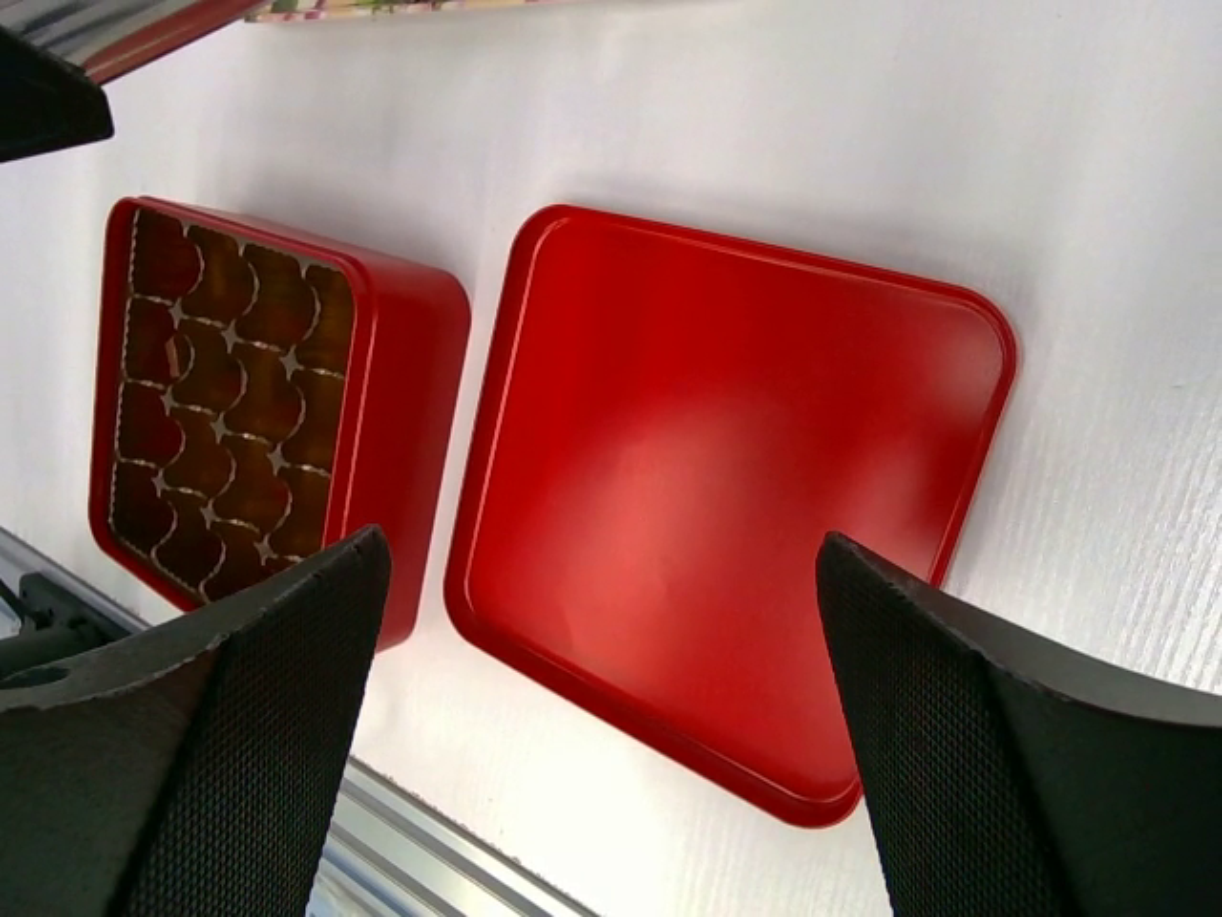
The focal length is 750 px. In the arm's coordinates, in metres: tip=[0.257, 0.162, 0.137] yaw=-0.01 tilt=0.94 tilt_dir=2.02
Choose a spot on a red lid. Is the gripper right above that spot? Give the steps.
Red lid: at (707, 402)
Going straight down, the gripper lands at: (794, 492)
Offset right in the picture ≈ -0.032 m
Offset up in the picture ≈ 0.031 m
Picture right, in the arm's axes = (cos(yaw), sin(yaw)) = (cos(-0.01), sin(-0.01)) = (1.000, -0.010)
Picture up, in the arm's axes = (-sin(yaw), cos(yaw)) = (0.010, 1.000)
Move = offset right · picture right + offset up · picture up = -0.032 · (1.000, -0.010) + 0.031 · (0.010, 1.000) = (-0.032, 0.031) m
New position = tip + move = (0.257, 0.162) + (-0.032, 0.031) = (0.225, 0.193) m
Distance to move = √((-0.032)² + 0.031²) = 0.045 m
Lined up (within 0.02 m)? 0.045 ≥ 0.02, so no
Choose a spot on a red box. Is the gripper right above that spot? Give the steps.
Red box: at (281, 363)
Going straight down, the gripper lands at: (794, 492)
Offset right in the picture ≈ -0.211 m
Offset up in the picture ≈ 0.047 m
Picture right, in the arm's axes = (cos(yaw), sin(yaw)) = (cos(-0.01), sin(-0.01)) = (1.000, -0.010)
Picture up, in the arm's axes = (-sin(yaw), cos(yaw)) = (0.010, 1.000)
Move = offset right · picture right + offset up · picture up = -0.211 · (1.000, -0.010) + 0.047 · (0.010, 1.000) = (-0.211, 0.049) m
New position = tip + move = (0.257, 0.162) + (-0.211, 0.049) = (0.046, 0.211) m
Distance to move = √((-0.211)² + 0.049²) = 0.217 m
Lined up (within 0.02 m)? 0.217 ≥ 0.02, so no
